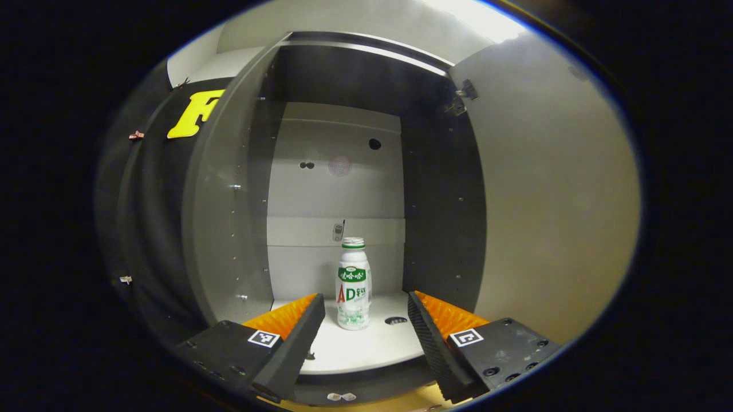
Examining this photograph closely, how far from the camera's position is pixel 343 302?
0.283 m

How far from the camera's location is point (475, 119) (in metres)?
0.239

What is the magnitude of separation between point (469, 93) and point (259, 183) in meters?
0.443

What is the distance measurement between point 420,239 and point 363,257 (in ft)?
0.592

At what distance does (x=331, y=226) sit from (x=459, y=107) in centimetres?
41.1

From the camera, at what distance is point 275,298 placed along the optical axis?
379 millimetres

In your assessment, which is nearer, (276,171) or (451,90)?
(451,90)

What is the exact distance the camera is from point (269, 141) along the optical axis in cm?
33.7

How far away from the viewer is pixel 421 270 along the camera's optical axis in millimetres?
404

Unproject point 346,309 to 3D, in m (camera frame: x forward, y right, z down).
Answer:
(0.281, -0.032, 0.203)

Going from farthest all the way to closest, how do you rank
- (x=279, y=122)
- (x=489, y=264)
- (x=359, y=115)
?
(x=359, y=115) > (x=279, y=122) > (x=489, y=264)

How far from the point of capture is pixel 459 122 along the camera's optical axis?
0.914 feet

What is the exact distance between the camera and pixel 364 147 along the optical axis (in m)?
0.478

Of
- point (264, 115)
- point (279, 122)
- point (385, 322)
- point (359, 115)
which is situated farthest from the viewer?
point (359, 115)

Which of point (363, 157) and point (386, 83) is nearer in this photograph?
point (386, 83)

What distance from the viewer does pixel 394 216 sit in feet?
1.596

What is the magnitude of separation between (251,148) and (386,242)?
1.295 feet

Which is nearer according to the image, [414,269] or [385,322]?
[385,322]

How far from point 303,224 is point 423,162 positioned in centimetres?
33.0

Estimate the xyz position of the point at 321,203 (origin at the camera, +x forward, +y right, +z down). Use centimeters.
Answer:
(43.1, -10.2, -1.3)

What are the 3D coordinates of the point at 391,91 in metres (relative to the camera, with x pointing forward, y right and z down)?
(0.367, 0.070, -0.334)

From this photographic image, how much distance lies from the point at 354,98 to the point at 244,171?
378mm

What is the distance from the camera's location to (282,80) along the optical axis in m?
0.283
